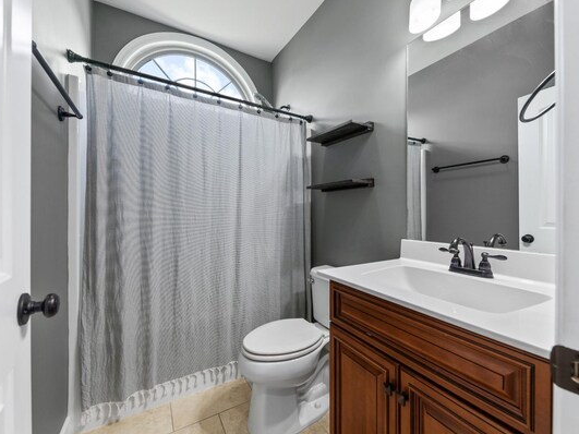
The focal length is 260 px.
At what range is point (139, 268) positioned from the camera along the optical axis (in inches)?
59.8

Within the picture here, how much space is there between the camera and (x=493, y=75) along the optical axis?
3.40 ft

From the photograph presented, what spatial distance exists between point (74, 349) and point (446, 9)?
247 centimetres

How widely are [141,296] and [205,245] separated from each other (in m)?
0.44

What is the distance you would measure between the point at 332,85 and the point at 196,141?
1028 millimetres

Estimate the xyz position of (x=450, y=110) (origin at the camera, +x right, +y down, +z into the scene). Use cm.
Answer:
(76, -50, 120)

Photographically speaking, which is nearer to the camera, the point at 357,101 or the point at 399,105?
the point at 399,105

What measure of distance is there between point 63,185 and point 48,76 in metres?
0.48

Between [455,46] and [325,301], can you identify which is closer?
[455,46]

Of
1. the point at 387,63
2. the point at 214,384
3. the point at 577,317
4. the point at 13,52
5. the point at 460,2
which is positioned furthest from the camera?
the point at 214,384

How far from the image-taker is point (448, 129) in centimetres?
121

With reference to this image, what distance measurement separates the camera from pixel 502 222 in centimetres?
102

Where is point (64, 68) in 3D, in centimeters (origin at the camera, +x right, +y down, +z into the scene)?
(-107, -72, 130)

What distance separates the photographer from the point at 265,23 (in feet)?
7.09

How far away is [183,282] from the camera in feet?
5.45

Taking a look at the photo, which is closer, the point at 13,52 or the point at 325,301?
the point at 13,52

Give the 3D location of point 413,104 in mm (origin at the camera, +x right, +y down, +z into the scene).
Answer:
(644, -584, 1326)

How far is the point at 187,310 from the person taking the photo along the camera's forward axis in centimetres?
168

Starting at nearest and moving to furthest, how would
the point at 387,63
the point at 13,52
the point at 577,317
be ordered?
the point at 577,317, the point at 13,52, the point at 387,63

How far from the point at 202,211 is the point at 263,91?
5.36ft

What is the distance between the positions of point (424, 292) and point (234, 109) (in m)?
1.60

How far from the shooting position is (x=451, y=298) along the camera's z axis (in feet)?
3.38

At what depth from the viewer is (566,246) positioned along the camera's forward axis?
0.31 meters
